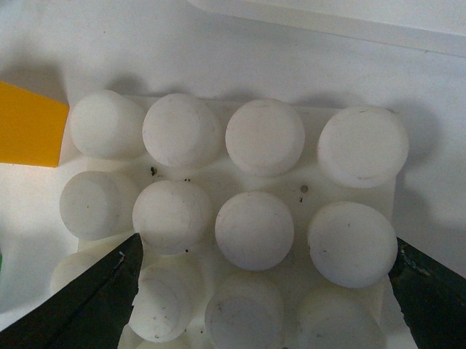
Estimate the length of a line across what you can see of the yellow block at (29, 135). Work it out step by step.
Physical span ~ 3.0 cm
Endpoints: (27, 164), (34, 93)
Span in pixels = sqrt((34 - 27)**2 + (164 - 93)**2) = 71 px
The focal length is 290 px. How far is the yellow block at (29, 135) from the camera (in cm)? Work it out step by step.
Depth = focal length * physical span / span in pixels = 290 * 3.0 / 71 = 12.3 cm
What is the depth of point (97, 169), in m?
0.12
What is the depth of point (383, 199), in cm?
9.8
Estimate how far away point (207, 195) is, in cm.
10.5
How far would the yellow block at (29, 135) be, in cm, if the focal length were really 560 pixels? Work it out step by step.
Depth = focal length * physical span / span in pixels = 560 * 3.0 / 71 = 23.7 cm
